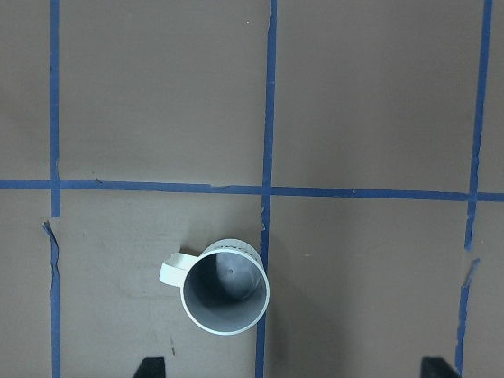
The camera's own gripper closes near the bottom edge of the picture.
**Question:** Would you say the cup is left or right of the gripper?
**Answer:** For the cup, it's left.

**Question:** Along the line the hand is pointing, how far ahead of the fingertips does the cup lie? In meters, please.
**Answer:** Approx. 0.32 meters.

